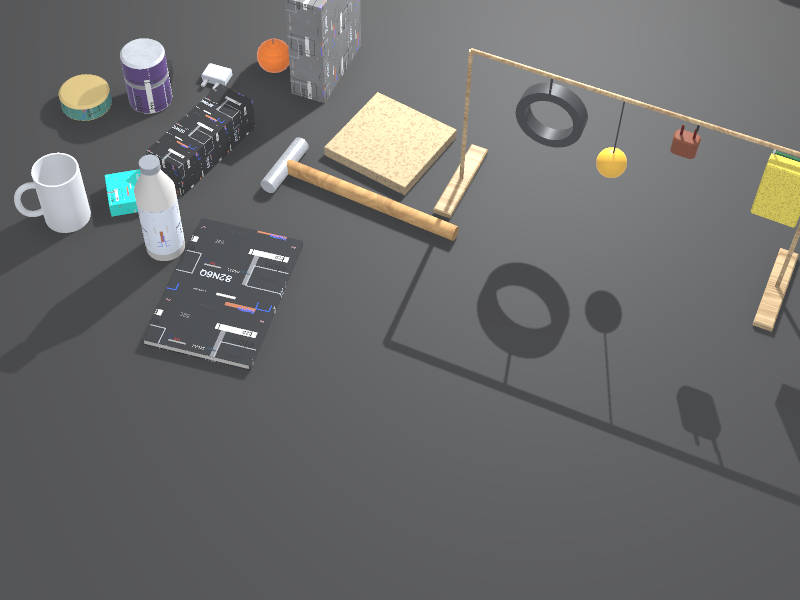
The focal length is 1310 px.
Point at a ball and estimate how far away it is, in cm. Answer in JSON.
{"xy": [611, 162], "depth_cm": 194.7}
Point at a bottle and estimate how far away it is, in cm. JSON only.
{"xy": [158, 211], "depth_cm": 194.8}
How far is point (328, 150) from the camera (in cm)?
216.6
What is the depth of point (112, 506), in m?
1.78
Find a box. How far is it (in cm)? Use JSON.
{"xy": [204, 137], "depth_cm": 211.2}
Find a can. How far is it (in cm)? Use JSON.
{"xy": [85, 97], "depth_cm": 220.7}
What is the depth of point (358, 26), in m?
2.30
